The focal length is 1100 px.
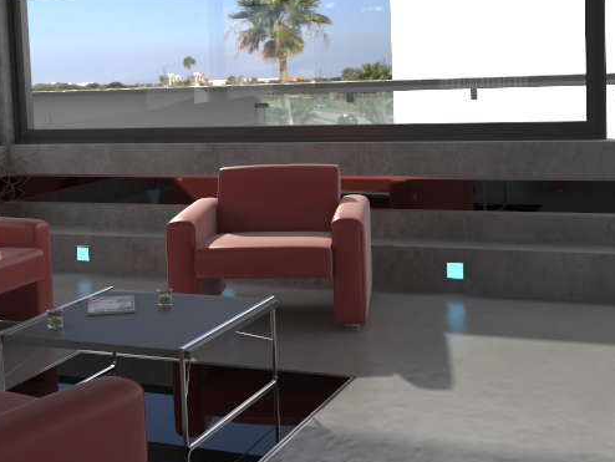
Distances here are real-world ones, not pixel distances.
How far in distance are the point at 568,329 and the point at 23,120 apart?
486cm

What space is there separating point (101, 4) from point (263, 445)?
5036 mm

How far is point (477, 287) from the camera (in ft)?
24.4

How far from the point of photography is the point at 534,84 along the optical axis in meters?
7.66

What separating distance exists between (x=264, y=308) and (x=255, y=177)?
209 centimetres

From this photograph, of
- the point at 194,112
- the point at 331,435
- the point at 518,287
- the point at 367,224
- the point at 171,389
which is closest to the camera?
the point at 331,435

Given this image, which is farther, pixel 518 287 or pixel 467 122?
pixel 467 122

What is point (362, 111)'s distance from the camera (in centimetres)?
811

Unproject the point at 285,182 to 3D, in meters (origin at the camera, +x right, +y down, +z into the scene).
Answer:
(-0.14, -0.32, 7.26)

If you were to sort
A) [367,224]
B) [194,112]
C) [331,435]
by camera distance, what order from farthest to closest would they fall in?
[194,112] > [367,224] > [331,435]

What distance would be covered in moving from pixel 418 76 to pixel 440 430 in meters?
3.62

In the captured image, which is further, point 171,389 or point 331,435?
point 171,389

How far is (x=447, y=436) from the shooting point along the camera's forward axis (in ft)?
15.7

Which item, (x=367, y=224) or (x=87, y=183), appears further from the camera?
(x=87, y=183)

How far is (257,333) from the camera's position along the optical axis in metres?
6.56

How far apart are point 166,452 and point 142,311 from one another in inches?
34.5

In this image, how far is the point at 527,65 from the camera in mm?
7655

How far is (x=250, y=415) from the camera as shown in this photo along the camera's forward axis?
510 centimetres

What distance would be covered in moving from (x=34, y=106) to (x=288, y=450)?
5314 millimetres

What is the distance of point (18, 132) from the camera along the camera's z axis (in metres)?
9.09

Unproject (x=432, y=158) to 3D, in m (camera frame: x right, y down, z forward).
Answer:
(0.86, -0.51, 7.79)

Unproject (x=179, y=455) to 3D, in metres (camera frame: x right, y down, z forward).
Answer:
(-0.53, 0.92, 4.61)

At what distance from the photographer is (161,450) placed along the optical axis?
4672mm
